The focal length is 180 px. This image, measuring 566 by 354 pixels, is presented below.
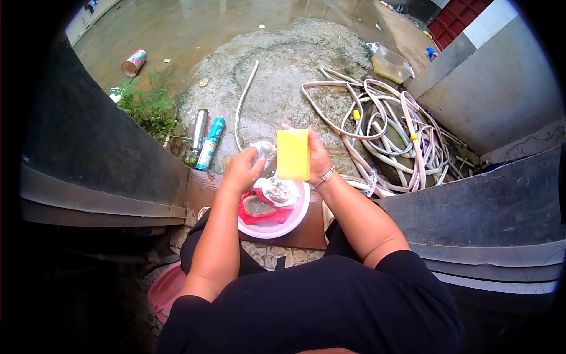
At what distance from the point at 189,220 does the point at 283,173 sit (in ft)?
1.982

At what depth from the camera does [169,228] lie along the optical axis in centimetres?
67.2

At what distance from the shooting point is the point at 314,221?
814 mm

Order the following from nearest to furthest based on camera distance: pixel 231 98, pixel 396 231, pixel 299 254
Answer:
pixel 396 231 < pixel 299 254 < pixel 231 98

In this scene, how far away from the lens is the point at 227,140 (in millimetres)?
891

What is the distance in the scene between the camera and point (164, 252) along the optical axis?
0.650 meters

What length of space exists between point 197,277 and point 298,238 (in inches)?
23.33

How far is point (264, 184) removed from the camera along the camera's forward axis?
765 mm

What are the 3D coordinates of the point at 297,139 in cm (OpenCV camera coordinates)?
(0.0, -8.6, 35.6)

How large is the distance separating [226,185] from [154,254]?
70.7cm

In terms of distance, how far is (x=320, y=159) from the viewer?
35.6 centimetres

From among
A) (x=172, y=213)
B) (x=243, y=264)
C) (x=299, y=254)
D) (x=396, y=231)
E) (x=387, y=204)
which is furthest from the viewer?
(x=299, y=254)

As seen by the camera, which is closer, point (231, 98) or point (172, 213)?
point (172, 213)

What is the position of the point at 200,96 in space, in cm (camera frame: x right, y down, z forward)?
(-59.0, -52.7, 89.9)

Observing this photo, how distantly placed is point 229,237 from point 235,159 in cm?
16.4

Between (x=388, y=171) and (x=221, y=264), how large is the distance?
3.274 ft

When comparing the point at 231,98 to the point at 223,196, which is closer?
the point at 223,196

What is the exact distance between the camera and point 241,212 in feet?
2.336

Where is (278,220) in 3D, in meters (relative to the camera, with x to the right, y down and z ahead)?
(-0.080, 0.162, 0.760)

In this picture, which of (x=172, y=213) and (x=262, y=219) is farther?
(x=262, y=219)

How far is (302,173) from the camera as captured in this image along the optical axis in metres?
0.365

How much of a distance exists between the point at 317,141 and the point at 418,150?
0.910m

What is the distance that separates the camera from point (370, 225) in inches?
12.78
